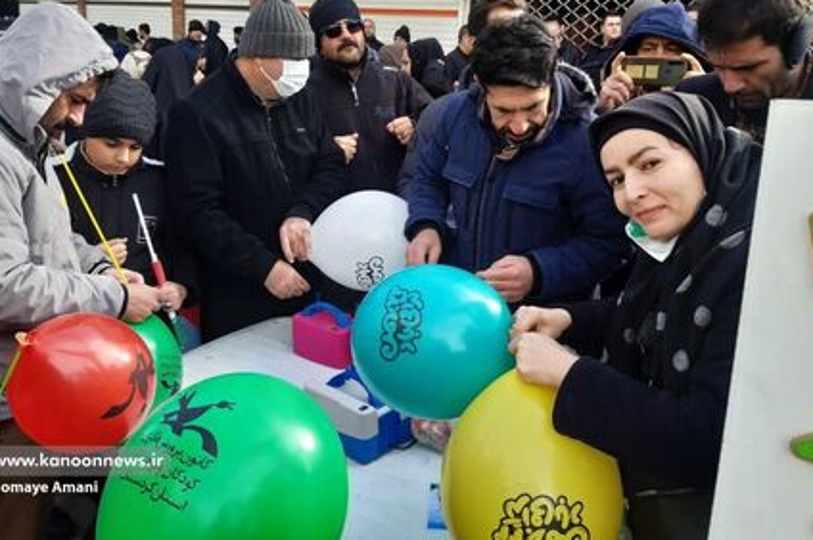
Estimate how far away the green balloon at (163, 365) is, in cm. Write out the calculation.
Edge pixels: (150, 315), (171, 396)
Physical size ~ 22.3 cm
Apparent size = sqrt((171 - 150)**2 + (396 - 315)**2) = 84 px
Focal length ~ 750 px
Distance = focal length * physical size / apparent size = 750 * 22.3 / 84 = 199.1 cm
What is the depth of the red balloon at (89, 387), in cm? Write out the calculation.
Edge pixels: (4, 385), (156, 385)
Physical size ~ 30.5 cm
Apparent size = 156 - 4 = 152 px
Distance = focal length * physical size / apparent size = 750 * 30.5 / 152 = 150.5 cm
